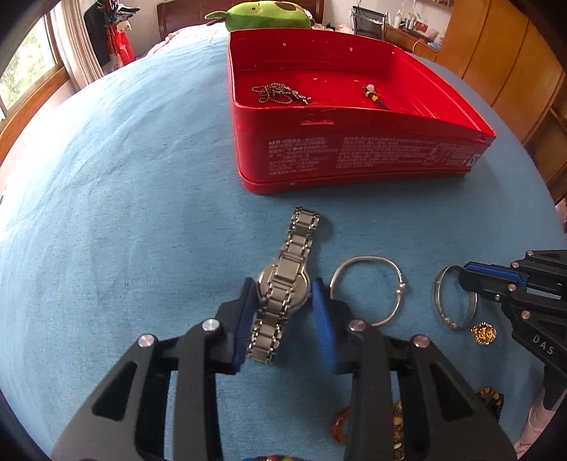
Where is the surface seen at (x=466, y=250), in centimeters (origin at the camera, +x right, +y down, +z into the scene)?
(15.8, 1.5, 13.9)

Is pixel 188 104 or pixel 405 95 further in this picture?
pixel 405 95

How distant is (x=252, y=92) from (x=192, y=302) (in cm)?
22.7

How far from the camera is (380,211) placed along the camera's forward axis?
0.491 ft

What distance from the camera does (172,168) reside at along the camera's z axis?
15.8 cm

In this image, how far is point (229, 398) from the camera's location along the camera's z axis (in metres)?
0.092

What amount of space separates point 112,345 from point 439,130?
0.884 ft

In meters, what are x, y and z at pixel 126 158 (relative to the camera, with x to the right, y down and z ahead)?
(-0.156, -0.075, 0.165)

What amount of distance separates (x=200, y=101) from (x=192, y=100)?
12mm

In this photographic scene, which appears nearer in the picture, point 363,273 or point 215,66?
point 363,273

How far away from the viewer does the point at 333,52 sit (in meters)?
0.231

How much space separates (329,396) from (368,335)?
59mm

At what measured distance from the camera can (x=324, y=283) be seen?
0.411 feet

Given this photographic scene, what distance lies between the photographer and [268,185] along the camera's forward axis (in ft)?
0.463

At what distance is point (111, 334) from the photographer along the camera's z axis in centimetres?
9.9

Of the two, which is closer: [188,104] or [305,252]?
[305,252]

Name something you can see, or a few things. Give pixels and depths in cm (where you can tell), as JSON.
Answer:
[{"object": "small beaded charm", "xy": [373, 95], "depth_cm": 21.9}, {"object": "plain silver bangle", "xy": [368, 287]}, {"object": "silver watch", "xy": [283, 287], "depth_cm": 11.8}, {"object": "silver chain", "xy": [280, 94]}, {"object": "red tin box", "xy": [354, 159], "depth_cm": 13.2}, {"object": "green plush toy", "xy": [269, 14]}]

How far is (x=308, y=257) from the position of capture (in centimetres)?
13.2
